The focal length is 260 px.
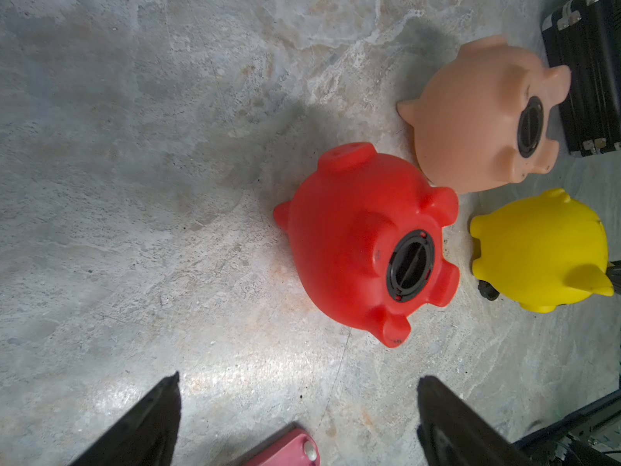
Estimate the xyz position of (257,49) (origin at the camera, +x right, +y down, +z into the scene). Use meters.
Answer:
(-0.044, -0.139, 0.212)

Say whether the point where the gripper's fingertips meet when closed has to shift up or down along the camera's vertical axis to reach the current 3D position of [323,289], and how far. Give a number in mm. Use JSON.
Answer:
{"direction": "up", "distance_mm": 20}

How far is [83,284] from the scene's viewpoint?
0.525 feet

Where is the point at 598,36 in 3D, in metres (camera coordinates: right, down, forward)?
(0.384, -0.246, 0.374)

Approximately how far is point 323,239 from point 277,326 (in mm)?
107

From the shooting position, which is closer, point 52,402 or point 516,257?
point 52,402

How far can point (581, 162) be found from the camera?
0.471 metres

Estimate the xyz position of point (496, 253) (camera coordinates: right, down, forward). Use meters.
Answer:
(0.210, 0.022, 0.304)

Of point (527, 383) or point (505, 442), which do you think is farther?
point (527, 383)

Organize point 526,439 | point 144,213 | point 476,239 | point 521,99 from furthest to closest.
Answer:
1. point 526,439
2. point 476,239
3. point 521,99
4. point 144,213

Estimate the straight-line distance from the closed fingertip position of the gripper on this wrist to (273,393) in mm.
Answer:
148

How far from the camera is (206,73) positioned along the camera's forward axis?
0.194m

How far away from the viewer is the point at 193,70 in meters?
0.190

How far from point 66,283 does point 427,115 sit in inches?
11.73

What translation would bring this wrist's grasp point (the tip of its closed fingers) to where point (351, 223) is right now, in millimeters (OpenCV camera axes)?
(26, -57, 48)

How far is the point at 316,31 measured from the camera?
23.7 cm

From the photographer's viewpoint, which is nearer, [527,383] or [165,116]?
[165,116]

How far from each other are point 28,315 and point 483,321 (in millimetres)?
451

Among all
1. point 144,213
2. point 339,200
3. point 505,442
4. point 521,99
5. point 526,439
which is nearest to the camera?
point 505,442

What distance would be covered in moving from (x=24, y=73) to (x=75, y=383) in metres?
0.181

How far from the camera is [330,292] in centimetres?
15.8

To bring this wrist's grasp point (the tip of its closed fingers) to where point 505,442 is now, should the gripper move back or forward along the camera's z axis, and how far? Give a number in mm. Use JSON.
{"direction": "back", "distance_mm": 28}

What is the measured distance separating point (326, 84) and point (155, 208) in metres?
0.177

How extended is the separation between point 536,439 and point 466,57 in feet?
1.681

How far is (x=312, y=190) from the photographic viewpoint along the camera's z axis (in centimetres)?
16.1

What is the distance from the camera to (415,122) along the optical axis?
261mm

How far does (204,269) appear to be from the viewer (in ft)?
0.634
